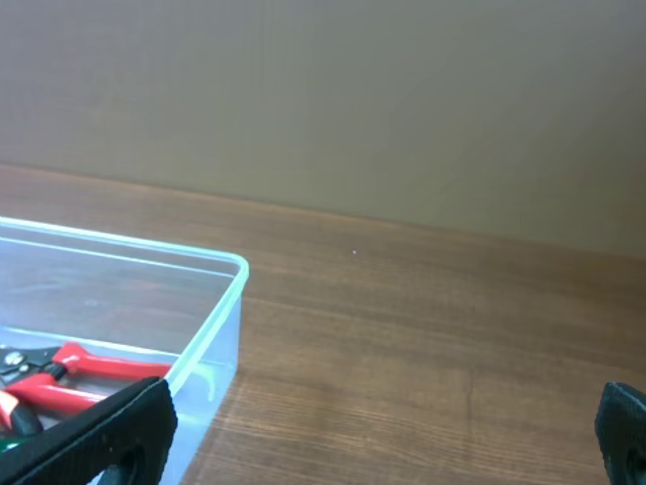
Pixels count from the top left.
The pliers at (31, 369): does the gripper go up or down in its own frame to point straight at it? down
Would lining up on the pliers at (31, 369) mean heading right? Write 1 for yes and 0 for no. 0
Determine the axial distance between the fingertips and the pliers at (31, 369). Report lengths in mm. 168 millimeters
